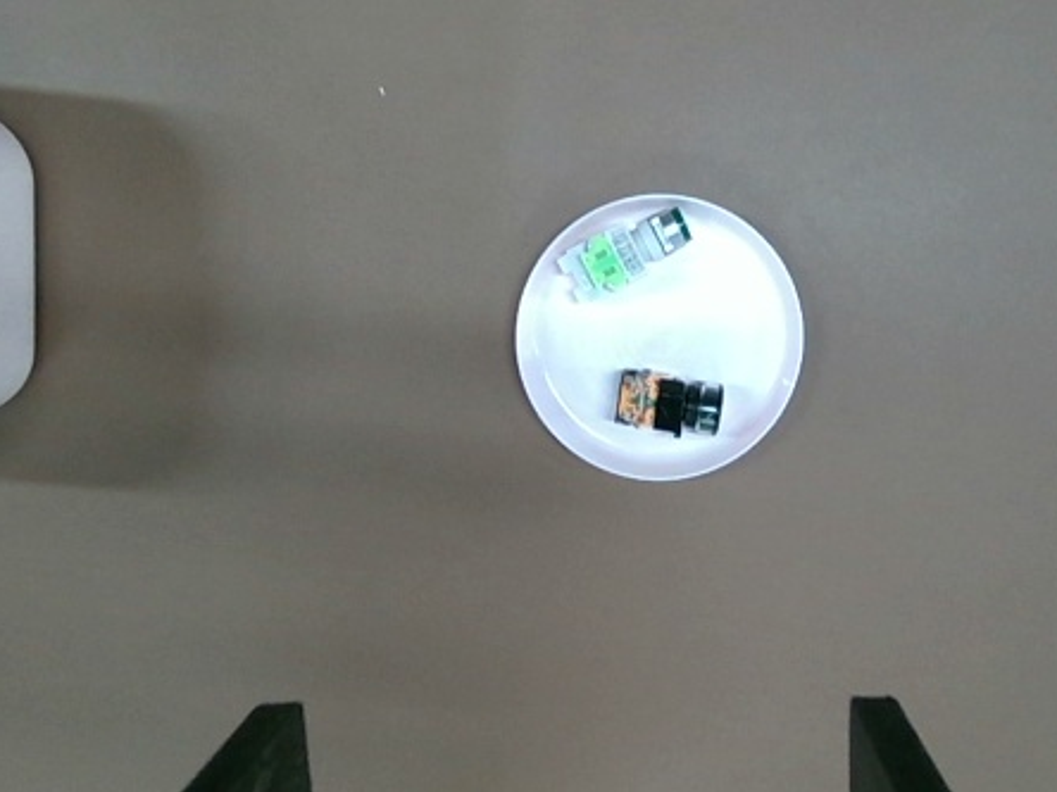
Operator: How wide does the white plate @ column 715, row 312 measure?
Robot: About 18.5 centimetres.
